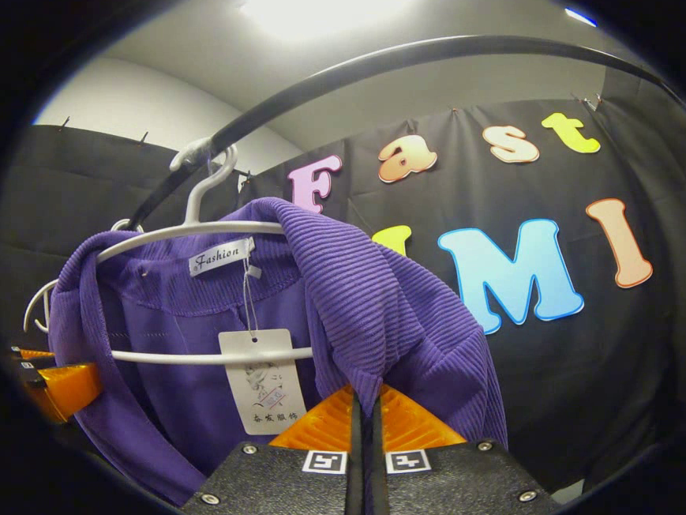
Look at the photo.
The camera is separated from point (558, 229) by 0.476 m.
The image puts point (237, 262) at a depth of 0.155 m.
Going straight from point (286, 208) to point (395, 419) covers 0.137 m.
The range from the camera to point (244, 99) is 1.897 m.
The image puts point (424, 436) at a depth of 0.073 m.
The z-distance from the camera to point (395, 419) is 0.090 m.
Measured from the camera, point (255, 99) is 1.908 m away.
